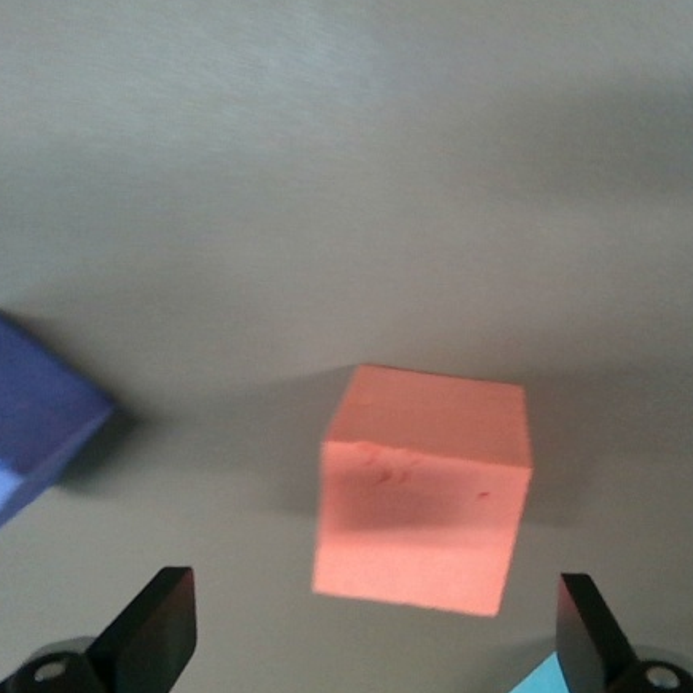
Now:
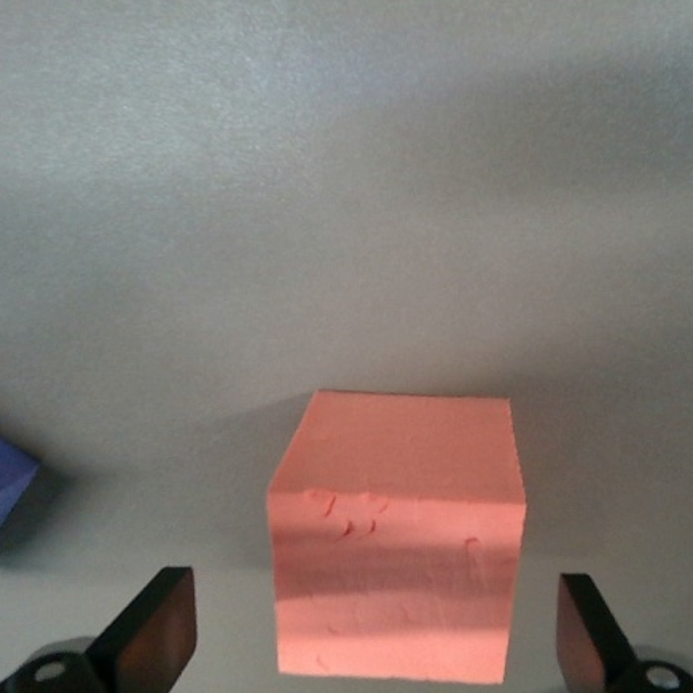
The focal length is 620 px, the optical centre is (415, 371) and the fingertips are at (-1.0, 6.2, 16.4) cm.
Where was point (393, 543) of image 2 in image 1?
[420, 491]
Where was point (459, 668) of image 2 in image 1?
[462, 600]
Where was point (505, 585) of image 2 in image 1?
[507, 533]
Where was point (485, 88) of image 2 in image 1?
[533, 98]
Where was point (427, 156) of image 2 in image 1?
[476, 157]
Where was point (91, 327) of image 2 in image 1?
[172, 292]
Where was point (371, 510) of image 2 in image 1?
[406, 463]
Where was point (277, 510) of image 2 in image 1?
[329, 456]
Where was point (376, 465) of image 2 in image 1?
[412, 428]
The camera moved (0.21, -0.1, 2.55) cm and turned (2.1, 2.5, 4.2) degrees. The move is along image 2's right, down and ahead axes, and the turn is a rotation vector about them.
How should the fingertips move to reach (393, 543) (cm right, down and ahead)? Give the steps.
Same point in image 1: (420, 491)
Lens distortion: small
With the camera's turn undone = (420, 491) rotated by (-2.1, -2.5, -4.2) degrees = (403, 515)
Disparity in y = 515 - 543 = -28 px
Pixels from centre = 515 - 371 = 144 px
Depth = (focal length * move down - pixels from centre * move ahead) / disparity = (620 * (-0.1) - 144 * 2.55) / (-28) = (-62 - 367.2) / (-28) = -429.2 / (-28) = 15.3 cm
Right of the camera = (x - centre x) * depth / focal length = (393 - 415) * 15.3 / 620 = -0.5 cm
Down from the camera = (y - centre y) * depth / focal length = (543 - 371) * 15.3 / 620 = 4.2 cm
Offset = (right, down, depth) - fingertips = (-0.5, 4.2, 15.3) - (-1.0, 6.2, 16.4) = (0.5, -2.0, -1.1) cm
Between the fingers? no
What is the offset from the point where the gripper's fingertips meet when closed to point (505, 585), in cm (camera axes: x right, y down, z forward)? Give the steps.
Same point in image 1: (507, 533)
Lens distortion: small
With the camera's turn undone = (507, 533) rotated by (-2.1, -2.5, -4.2) degrees = (493, 550)
Disparity in y = 550 - 585 = -35 px
Pixels from centre = 550 - 371 = 179 px
Depth = (focal length * move down - pixels from centre * move ahead) / disparity = (620 * (-0.1) - 179 * 2.55) / (-35) = (-62 - 456.45) / (-35) = -518.45 / (-35) = 14.8 cm
Right of the camera = (x - centre x) * depth / focal length = (505 - 415) * 14.8 / 620 = 2.1 cm
Down from the camera = (y - centre y) * depth / focal length = (585 - 371) * 14.8 / 620 = 5.1 cm
Offset = (right, down, depth) - fingertips = (2.1, 5.1, 14.8) - (-1.0, 6.2, 16.4) = (3.1, -1.1, -1.6) cm
Between the fingers? maybe
